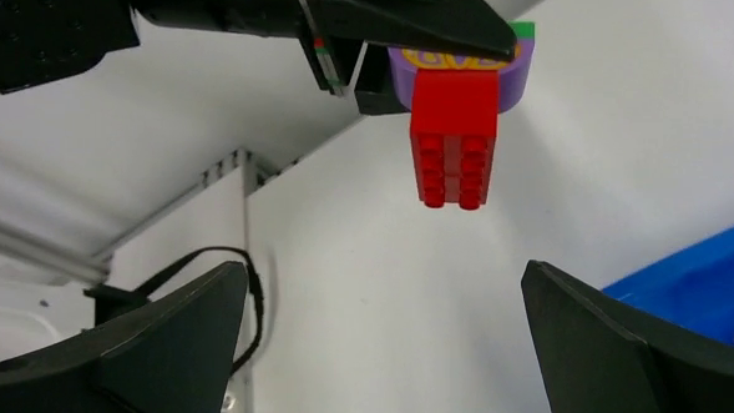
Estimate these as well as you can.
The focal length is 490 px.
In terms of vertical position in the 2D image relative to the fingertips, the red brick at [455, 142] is further up.
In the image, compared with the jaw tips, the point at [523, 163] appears higher.
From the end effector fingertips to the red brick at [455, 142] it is 61 mm.
